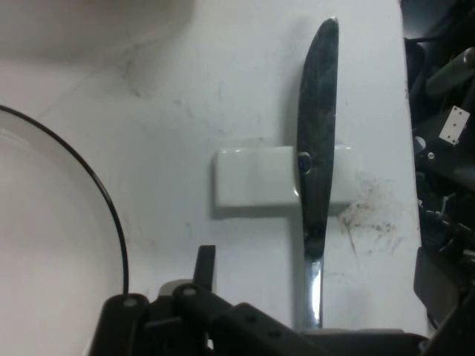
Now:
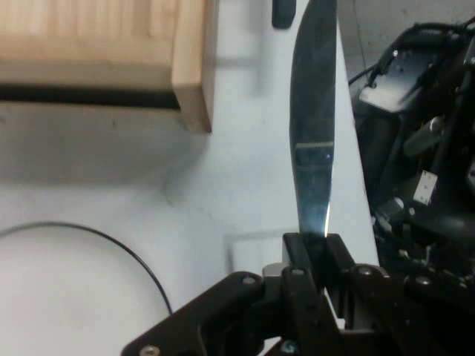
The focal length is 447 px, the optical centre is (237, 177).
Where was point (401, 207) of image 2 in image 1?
[423, 147]
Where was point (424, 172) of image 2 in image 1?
[454, 108]
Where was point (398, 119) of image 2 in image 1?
[423, 52]
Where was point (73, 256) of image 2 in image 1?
out of view
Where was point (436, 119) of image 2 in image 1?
[470, 49]
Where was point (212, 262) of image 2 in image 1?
[189, 177]
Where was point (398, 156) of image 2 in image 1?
[419, 95]
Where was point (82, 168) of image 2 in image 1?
[14, 35]
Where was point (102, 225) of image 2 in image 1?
[39, 115]
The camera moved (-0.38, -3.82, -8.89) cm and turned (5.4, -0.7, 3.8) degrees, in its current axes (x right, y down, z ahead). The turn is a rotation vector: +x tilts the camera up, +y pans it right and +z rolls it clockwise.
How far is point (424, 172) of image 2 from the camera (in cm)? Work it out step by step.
In image 1: (454, 108)
Lens distortion: small
Corrected for the turn = (454, 108) rotated by (-5.4, 0.7, -3.8) degrees = (455, 136)
Parallax in y = 136 - 172 = -36 px
Pixels from centre = 136 - 177 = -41 px
Depth = (focal length · move down - pixels from centre · move ahead) / parallax = (447 · (-3.82) - (-41) · (-8.89)) / (-36) = (-1707.54 - 364.49) / (-36) = -2072.03 / (-36) = 57.6 cm
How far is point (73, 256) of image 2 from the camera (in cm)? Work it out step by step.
In image 1: out of view, so can't triangulate
Depth by eye ≈ 32.7 cm
